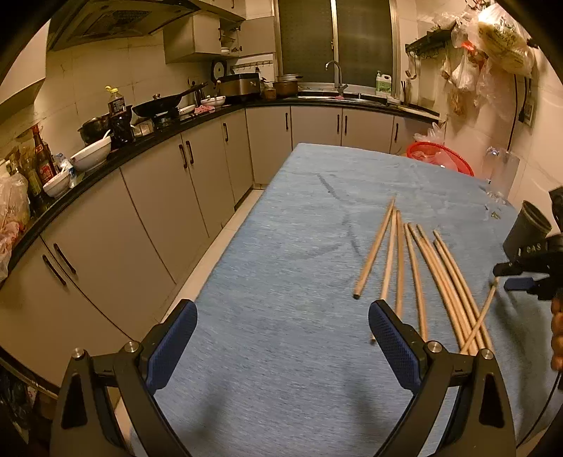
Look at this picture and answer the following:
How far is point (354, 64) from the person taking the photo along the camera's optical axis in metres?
1.39

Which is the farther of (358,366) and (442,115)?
(442,115)

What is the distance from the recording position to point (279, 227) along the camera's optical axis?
28.8cm

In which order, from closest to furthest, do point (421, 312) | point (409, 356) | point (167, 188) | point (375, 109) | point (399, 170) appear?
point (409, 356) → point (421, 312) → point (399, 170) → point (167, 188) → point (375, 109)

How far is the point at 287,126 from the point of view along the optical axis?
1423 millimetres

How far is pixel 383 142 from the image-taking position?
128.2 cm

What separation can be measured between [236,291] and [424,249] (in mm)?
244

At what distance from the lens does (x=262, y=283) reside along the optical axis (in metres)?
0.22

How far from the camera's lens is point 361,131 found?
4.234 ft

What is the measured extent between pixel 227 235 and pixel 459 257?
133.1cm

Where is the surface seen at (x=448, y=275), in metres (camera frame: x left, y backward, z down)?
(-0.214, -0.211, 0.044)

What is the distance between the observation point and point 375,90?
1476mm

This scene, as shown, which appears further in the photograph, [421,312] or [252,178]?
[252,178]

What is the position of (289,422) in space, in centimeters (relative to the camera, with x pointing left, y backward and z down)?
(-0.6, -11.7, 13.5)

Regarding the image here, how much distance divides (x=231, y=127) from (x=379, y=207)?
1295mm

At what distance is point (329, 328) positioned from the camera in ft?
0.58

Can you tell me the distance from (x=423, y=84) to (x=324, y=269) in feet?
6.21
